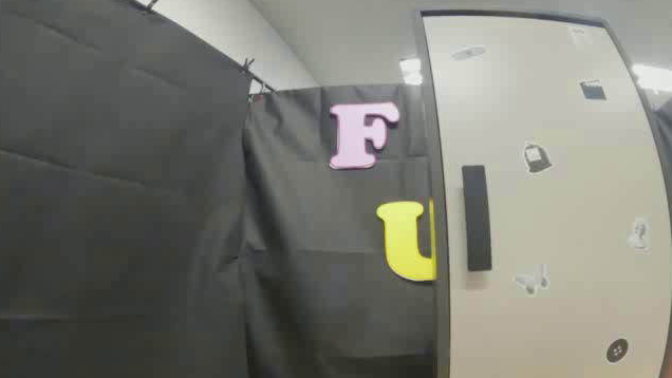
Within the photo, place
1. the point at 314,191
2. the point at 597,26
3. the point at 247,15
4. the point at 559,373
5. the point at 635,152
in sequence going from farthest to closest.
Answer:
1. the point at 247,15
2. the point at 314,191
3. the point at 597,26
4. the point at 635,152
5. the point at 559,373

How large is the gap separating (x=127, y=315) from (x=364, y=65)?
3480 millimetres

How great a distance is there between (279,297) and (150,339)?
494 mm

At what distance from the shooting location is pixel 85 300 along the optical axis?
0.634m

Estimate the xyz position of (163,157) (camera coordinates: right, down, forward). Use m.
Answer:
(-0.570, -0.130, 1.012)

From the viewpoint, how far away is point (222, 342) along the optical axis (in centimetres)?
100.0

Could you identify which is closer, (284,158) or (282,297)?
(282,297)

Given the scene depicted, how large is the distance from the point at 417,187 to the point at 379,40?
243.2 centimetres

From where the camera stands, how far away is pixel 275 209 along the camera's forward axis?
128.1 centimetres

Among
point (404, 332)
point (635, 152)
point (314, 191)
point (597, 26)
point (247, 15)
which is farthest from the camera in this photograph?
point (247, 15)

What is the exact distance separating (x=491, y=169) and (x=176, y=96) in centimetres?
110.9

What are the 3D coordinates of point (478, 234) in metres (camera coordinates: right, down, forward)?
(0.177, 0.063, 0.391)

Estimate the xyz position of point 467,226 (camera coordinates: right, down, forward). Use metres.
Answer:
(0.165, 0.051, 0.399)

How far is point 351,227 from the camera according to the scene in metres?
1.241

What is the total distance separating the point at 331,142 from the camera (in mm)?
1450

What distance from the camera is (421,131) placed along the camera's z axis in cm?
140.2

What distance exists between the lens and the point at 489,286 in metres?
0.398

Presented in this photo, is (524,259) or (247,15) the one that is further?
(247,15)

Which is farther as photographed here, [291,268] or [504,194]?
[291,268]

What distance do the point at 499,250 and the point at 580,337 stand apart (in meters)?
0.196

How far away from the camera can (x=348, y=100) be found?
155.1cm

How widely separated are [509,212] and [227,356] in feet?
3.435

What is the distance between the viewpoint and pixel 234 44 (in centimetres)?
217.2
